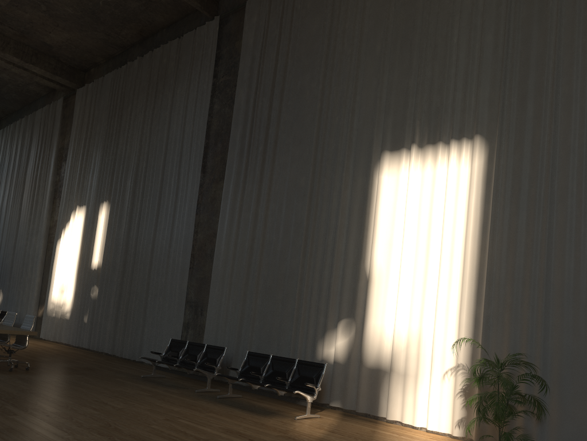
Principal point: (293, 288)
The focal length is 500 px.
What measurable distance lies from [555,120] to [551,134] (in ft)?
0.65

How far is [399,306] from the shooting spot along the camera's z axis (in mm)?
7884

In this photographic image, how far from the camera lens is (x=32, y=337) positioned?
1764 cm

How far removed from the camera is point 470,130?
7.59m

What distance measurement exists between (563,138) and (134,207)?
10.7 metres

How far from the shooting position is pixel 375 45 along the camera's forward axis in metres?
8.98

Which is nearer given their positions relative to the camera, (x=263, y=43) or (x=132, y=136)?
(x=263, y=43)

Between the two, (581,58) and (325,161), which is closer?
(581,58)

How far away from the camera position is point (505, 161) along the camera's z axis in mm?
7147

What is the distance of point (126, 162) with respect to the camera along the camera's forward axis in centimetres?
1437

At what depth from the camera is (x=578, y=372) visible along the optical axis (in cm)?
620

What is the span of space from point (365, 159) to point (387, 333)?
121 inches

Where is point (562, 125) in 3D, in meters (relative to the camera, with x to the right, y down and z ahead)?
(3.59, -2.18, 6.73)

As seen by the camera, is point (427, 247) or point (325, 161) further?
point (325, 161)

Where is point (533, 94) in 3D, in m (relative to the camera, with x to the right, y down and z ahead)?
(3.34, -2.69, 7.00)

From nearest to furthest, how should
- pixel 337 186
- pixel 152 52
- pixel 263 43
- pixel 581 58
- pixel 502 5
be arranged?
pixel 581 58
pixel 502 5
pixel 337 186
pixel 263 43
pixel 152 52

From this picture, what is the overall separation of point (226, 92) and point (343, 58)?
3578 millimetres

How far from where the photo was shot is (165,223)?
500 inches

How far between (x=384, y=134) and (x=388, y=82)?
933 mm

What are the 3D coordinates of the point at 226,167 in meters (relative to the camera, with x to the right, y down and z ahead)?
(-1.50, -2.72, 11.33)

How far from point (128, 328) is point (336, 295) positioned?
22.1ft

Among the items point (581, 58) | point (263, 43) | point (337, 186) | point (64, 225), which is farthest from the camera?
point (64, 225)

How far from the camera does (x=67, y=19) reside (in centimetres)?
1443
